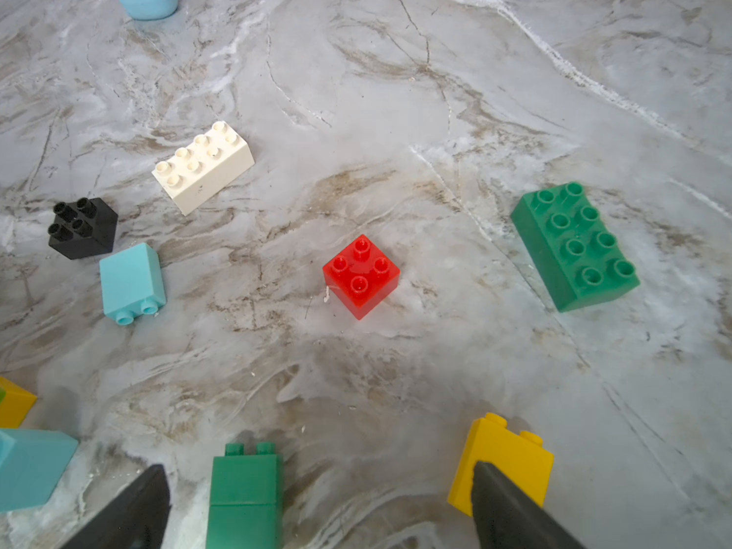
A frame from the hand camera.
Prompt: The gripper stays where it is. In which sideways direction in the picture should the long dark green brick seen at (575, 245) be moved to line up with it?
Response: Left

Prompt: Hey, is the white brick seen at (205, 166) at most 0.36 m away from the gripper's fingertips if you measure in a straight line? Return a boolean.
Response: True

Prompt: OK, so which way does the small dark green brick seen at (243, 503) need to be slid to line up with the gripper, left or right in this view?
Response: Right

